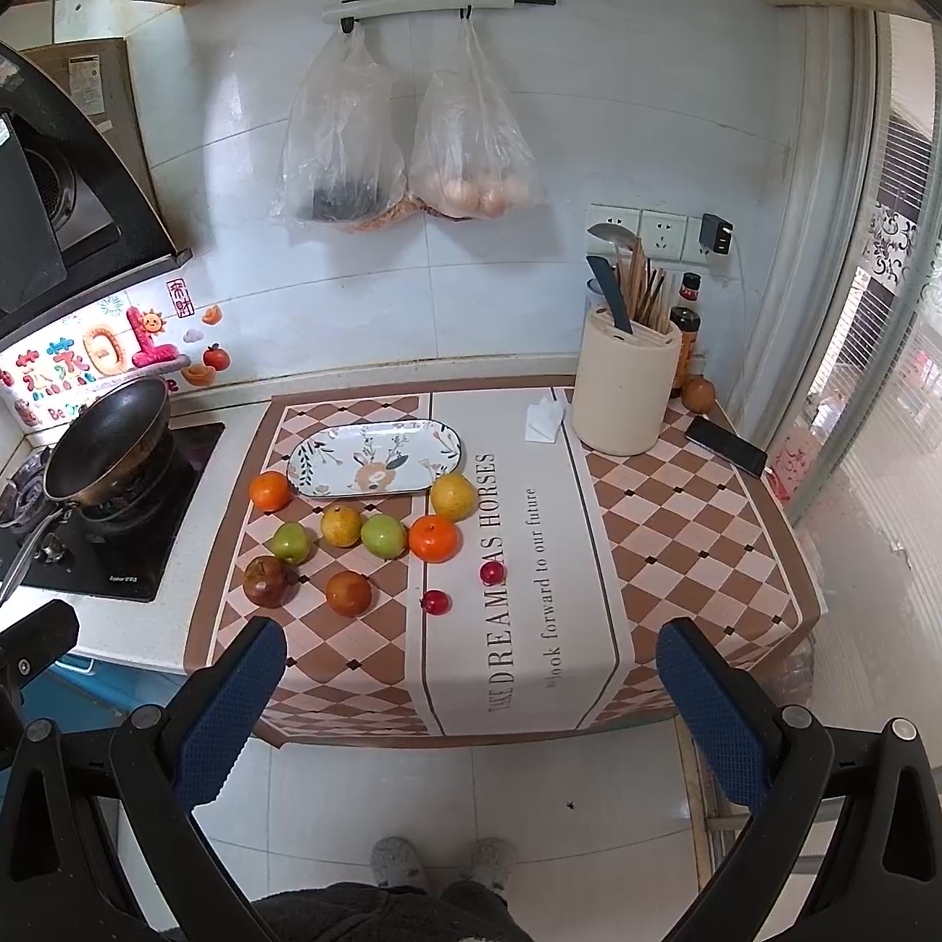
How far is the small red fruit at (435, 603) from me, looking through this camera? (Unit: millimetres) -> Looks like 518 mm.
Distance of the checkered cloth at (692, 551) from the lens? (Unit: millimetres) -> It's 568 mm away.
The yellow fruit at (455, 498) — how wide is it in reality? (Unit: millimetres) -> I'd say 61 mm.
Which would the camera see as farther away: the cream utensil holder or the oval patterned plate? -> The oval patterned plate is further away.
